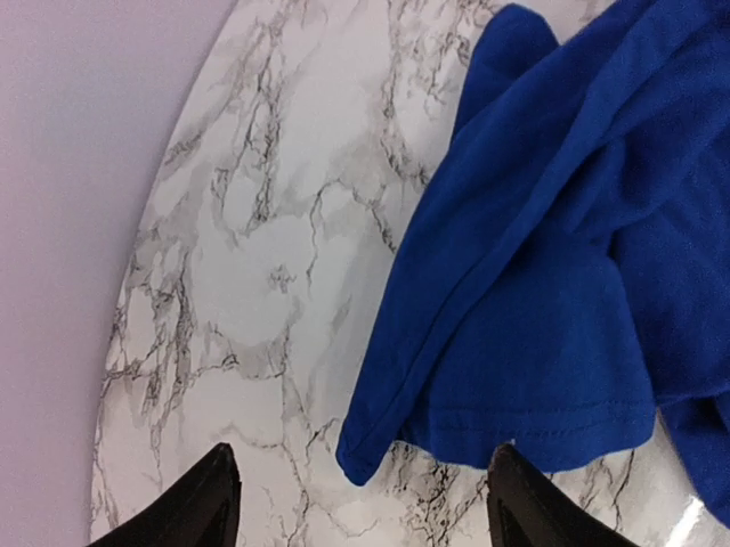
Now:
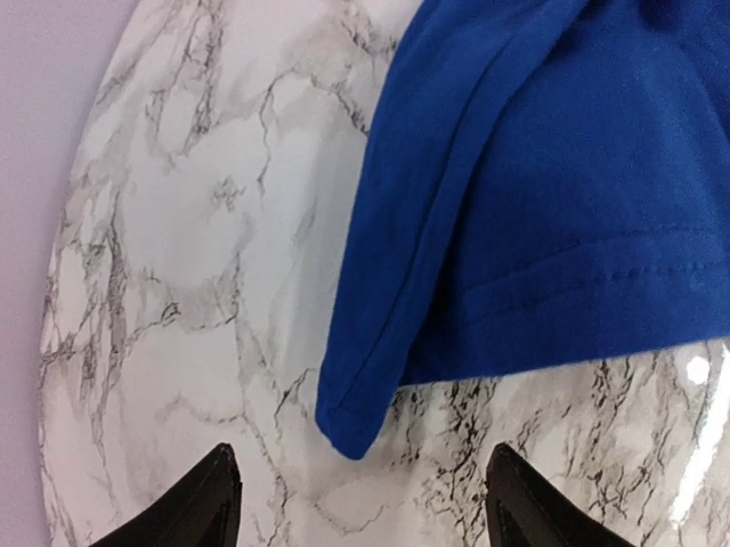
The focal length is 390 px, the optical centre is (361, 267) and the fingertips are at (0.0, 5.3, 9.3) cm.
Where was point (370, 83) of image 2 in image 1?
[399, 206]
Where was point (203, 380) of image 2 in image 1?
[253, 415]
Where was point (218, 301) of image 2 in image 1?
[270, 360]
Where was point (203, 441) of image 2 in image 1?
[248, 458]
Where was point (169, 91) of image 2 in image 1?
[232, 173]
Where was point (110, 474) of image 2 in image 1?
[162, 474]
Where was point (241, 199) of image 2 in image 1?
[292, 285]
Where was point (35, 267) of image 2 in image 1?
[107, 296]
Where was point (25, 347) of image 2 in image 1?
[92, 362]
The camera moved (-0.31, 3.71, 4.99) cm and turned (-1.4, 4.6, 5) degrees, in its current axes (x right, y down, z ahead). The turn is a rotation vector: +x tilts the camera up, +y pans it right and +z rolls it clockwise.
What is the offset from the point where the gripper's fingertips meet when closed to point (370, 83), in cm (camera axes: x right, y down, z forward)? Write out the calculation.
Same point in image 1: (399, 206)
Lens distortion: too large to triangulate
Depth by eye ≈ 14.4 cm
Right of the camera ≈ 0.3 cm
Down from the camera ≈ -7.4 cm
From the fingertips = (right, down, depth) − fingertips = (0.3, -7.4, 14.4) − (0.0, 5.3, 9.3) = (0.3, -12.7, 5.1) cm
Between the fingers? no
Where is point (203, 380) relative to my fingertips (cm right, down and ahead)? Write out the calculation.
Same point in image 1: (253, 415)
Lens distortion: too large to triangulate
Depth by eye ≈ 15.5 cm
Right of the camera ≈ -6.9 cm
Down from the camera ≈ 4.9 cm
From the fingertips = (right, down, depth) − fingertips = (-6.9, 4.9, 15.5) − (0.0, 5.3, 9.3) = (-6.9, -0.4, 6.2) cm
Between the fingers? no
